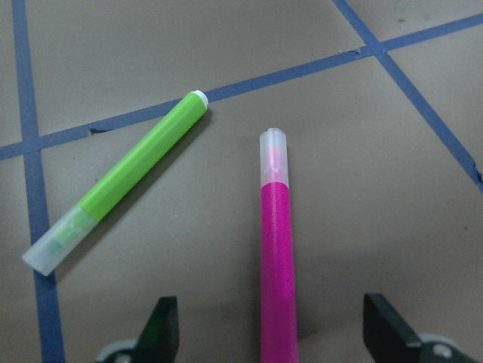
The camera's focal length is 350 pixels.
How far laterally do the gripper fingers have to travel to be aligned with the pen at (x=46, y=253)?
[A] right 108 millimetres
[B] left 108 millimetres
B
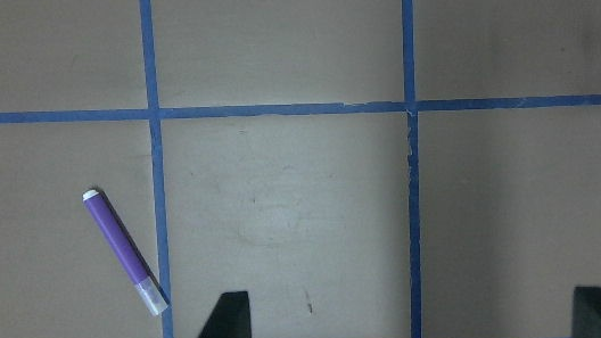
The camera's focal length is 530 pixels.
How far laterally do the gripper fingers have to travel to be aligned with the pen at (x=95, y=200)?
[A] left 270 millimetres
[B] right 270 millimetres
A
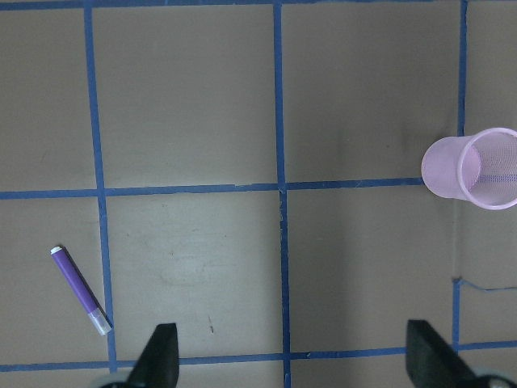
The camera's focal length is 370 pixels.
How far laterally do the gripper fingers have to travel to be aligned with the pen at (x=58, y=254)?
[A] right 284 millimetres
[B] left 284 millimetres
B
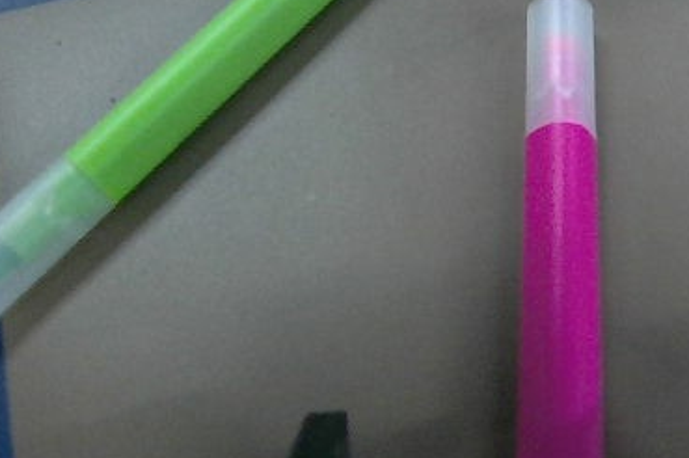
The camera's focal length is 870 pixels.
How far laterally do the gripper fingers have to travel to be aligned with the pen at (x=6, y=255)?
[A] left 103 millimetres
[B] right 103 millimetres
A
